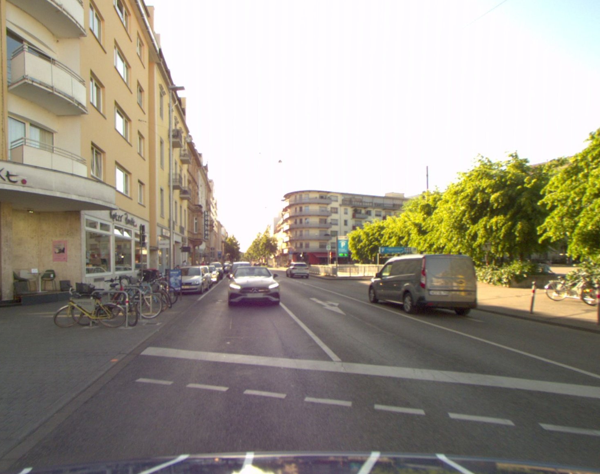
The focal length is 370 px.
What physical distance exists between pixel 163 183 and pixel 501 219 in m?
23.6

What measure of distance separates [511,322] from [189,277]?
13364mm

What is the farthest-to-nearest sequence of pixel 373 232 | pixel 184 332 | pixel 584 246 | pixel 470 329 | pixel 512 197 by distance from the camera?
1. pixel 373 232
2. pixel 512 197
3. pixel 584 246
4. pixel 470 329
5. pixel 184 332

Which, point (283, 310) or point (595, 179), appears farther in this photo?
point (595, 179)

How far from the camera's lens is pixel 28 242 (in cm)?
1327

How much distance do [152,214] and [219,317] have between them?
19258 millimetres

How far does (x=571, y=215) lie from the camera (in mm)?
15653

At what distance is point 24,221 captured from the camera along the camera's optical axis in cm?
1318

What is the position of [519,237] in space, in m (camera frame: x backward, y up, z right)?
(-20.93, -0.13, 11.05)

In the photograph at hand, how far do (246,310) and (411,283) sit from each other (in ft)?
16.7

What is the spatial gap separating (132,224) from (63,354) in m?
16.1

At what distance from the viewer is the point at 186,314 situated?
37.3 feet

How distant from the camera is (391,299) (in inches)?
494

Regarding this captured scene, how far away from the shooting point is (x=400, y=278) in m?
12.2

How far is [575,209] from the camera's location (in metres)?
15.8

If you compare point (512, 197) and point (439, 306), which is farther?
point (512, 197)

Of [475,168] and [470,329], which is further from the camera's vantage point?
[475,168]

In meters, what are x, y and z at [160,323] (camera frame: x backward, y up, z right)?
(-9.38, -2.33, -3.80)

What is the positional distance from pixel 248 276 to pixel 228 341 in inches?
257

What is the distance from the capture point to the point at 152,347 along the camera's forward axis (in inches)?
266

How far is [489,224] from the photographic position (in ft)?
74.7

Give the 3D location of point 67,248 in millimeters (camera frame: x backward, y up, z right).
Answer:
(-13772, -466, -9401)

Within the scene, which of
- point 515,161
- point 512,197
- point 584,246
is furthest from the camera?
point 515,161
